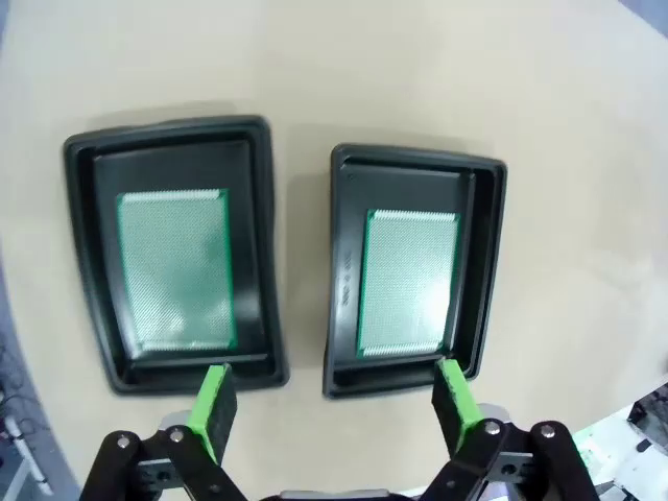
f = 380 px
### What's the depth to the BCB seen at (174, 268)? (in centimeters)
Depth: 25.4 centimeters.

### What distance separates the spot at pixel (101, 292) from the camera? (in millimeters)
About 229 millimeters.

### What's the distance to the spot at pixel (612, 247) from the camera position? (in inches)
The camera is 13.9 inches from the spot at pixel (612, 247).

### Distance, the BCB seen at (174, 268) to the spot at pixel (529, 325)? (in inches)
approx 13.2 inches

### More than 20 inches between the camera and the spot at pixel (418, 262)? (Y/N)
N.

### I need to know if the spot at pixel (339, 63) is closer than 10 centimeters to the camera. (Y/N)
N.

